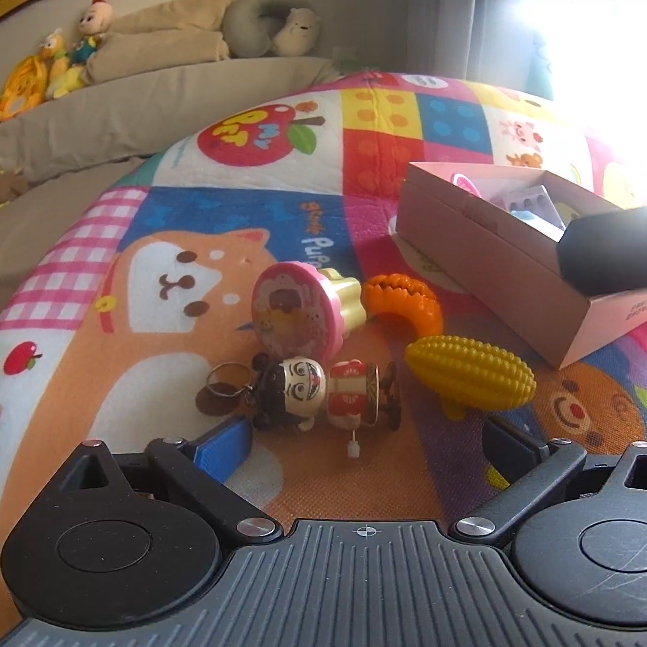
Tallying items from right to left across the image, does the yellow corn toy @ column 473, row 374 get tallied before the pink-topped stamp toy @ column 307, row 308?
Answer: yes
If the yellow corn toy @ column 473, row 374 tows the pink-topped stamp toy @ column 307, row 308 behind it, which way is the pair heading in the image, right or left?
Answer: right
